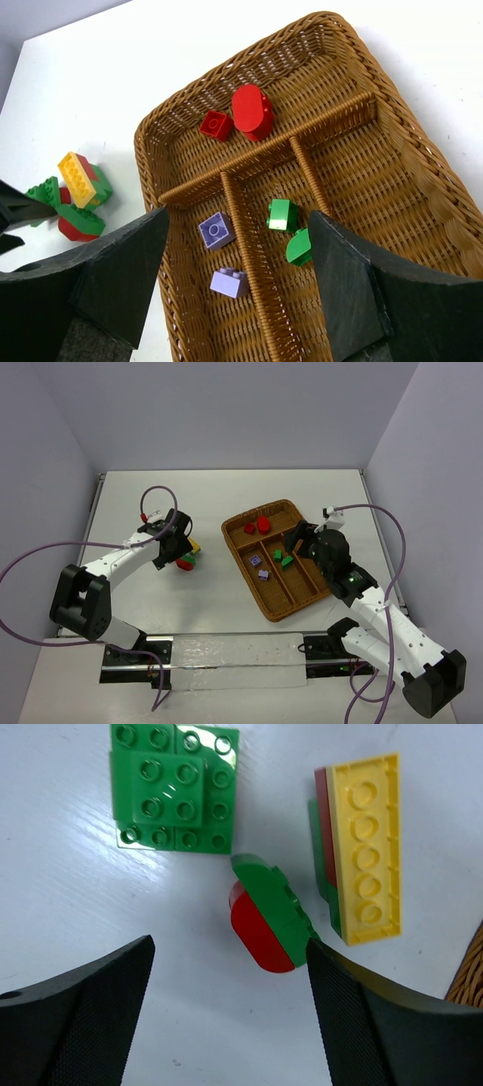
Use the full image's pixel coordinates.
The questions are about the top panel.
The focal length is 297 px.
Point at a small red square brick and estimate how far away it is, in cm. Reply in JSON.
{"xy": [216, 124], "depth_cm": 38.6}
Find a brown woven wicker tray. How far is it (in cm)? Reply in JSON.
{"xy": [302, 53], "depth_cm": 36.0}
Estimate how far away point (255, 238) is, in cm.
32.3
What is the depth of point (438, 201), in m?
0.251
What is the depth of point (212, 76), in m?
0.368
